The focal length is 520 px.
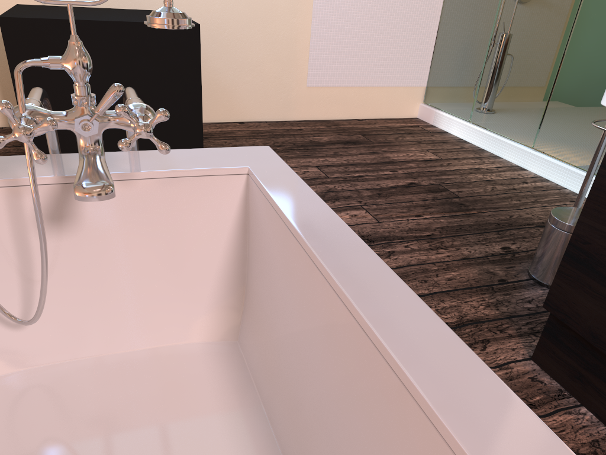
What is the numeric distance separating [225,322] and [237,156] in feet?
1.20

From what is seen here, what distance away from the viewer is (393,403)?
0.58 meters

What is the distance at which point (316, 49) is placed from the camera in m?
3.96

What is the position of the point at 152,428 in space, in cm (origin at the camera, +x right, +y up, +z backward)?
(-27, -32, -94)

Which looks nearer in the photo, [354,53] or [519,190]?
[519,190]

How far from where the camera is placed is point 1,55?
3.30 meters

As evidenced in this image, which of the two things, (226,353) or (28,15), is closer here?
(226,353)

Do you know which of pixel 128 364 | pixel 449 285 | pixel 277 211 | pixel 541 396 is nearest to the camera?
pixel 277 211

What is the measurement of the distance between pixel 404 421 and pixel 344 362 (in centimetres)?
15

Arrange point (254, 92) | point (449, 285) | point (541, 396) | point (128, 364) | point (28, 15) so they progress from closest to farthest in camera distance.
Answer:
point (128, 364) < point (541, 396) < point (449, 285) < point (28, 15) < point (254, 92)

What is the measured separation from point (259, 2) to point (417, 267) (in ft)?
8.17

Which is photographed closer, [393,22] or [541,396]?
[541,396]

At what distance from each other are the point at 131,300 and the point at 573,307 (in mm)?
1152

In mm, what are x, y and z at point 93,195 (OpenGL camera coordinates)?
(-286, 73, -717)

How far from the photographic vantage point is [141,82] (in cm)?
262

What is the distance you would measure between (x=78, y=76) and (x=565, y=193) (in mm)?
2944

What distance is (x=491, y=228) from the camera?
253 centimetres

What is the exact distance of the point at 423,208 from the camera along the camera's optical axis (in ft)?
8.85

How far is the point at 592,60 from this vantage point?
2910mm

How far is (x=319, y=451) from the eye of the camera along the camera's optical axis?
805 millimetres

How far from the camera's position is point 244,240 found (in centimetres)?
114

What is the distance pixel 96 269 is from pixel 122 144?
0.38m

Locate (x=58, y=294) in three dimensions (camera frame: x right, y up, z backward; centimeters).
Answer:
(-49, -9, -104)
